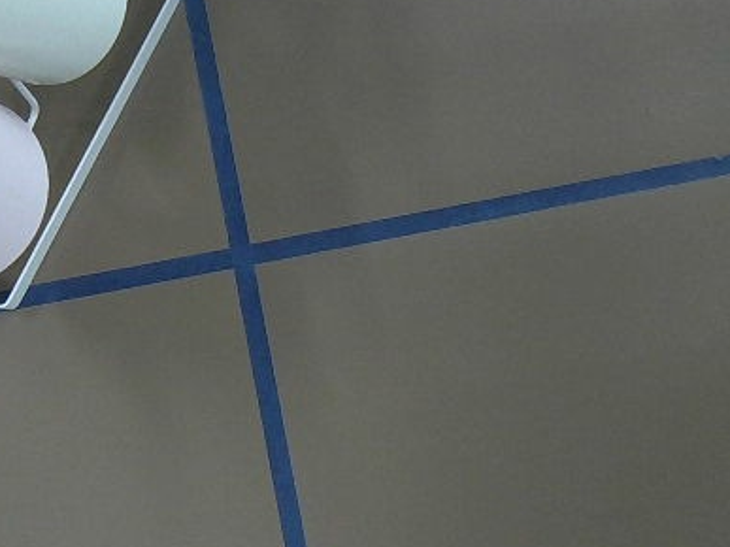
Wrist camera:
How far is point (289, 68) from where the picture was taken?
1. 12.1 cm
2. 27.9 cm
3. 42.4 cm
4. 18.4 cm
3.
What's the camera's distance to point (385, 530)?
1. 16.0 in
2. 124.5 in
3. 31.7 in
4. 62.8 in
1.
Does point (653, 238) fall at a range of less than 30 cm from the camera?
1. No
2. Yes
1.
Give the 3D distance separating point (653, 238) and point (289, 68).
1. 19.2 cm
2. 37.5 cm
1.
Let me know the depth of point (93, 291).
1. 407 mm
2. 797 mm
1.
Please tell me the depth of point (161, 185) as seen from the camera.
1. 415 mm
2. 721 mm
1.
